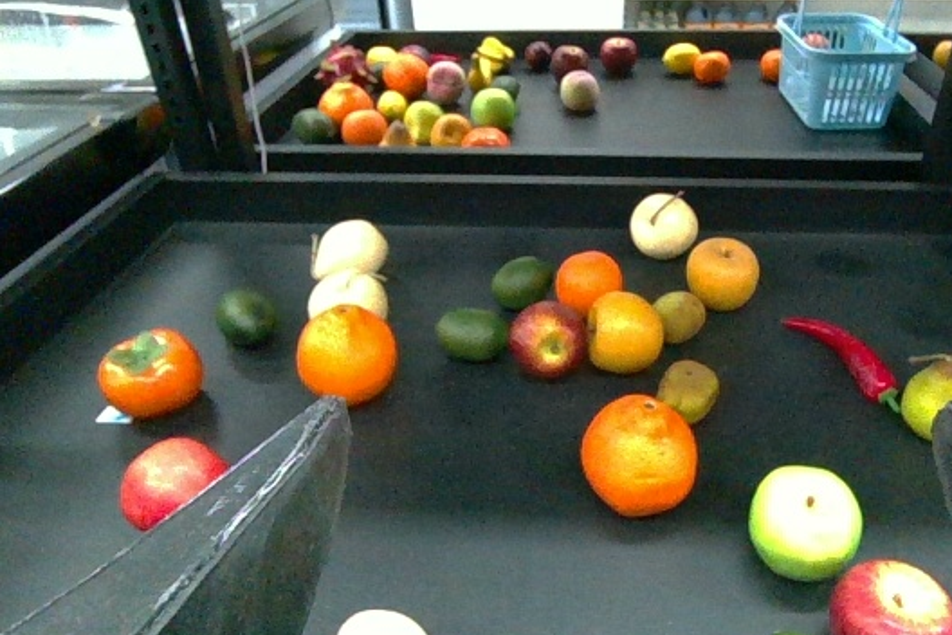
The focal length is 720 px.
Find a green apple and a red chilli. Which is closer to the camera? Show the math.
Green apple: pixel (805, 522), depth ≈ 54.0 cm
Red chilli: pixel (842, 354), depth ≈ 79.3 cm
Comparison: 54.0 < 79.3
Closer to the camera: green apple
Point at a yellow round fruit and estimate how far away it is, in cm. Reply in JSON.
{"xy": [622, 329], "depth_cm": 74.7}
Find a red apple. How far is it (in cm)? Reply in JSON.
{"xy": [895, 621], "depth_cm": 46.6}
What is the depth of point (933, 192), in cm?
104.5
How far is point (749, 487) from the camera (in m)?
0.640
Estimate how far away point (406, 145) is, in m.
1.317
